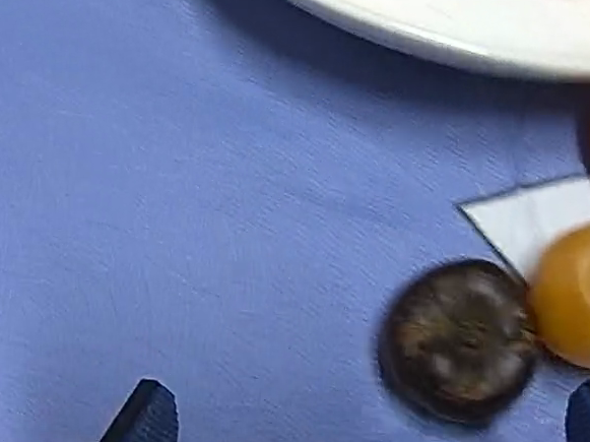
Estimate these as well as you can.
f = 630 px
If the dark brown fruit @ 459,339 swapped spots with whatever lies at the centre of the frame, would the dark brown fruit @ 459,339 head right or left? Format: JSON
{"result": "left"}
Does the dark brown fruit @ 459,339 lie within pixel columns width / 2 to width? Format: JSON
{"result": "yes"}
